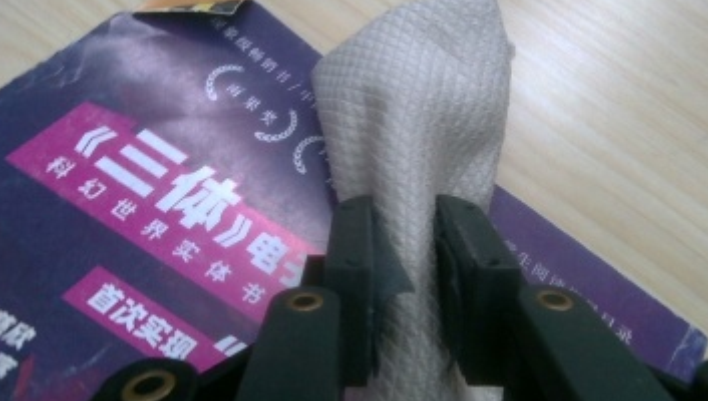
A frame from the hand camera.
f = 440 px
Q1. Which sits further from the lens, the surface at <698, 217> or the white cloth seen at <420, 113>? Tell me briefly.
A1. The farther one is the surface at <698, 217>.

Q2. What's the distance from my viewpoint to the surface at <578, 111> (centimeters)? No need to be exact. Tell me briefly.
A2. About 16 centimeters from the camera.

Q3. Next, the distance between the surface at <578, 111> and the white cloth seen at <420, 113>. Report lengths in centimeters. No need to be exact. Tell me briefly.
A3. They're about 9 centimeters apart.

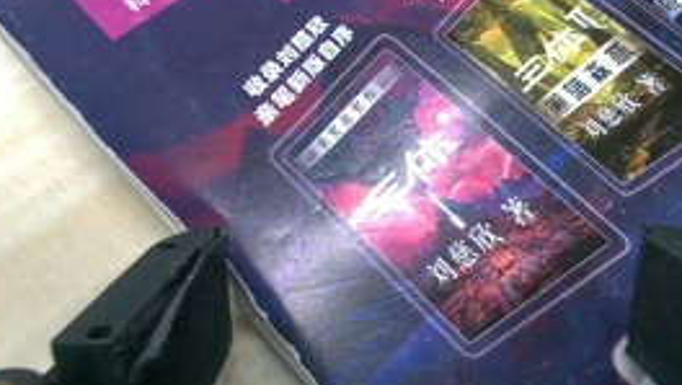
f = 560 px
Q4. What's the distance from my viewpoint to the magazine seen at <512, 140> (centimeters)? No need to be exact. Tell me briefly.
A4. About 10 centimeters from the camera.

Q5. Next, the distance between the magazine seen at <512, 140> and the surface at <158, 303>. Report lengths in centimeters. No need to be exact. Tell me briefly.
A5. They're about 7 centimeters apart.

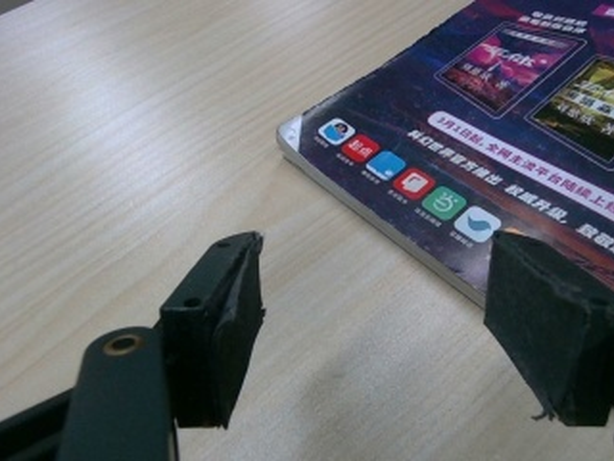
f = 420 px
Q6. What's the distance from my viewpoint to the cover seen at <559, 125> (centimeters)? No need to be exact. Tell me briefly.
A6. About 16 centimeters from the camera.

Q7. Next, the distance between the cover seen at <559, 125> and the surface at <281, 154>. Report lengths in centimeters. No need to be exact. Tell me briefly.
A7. They're about 12 centimeters apart.

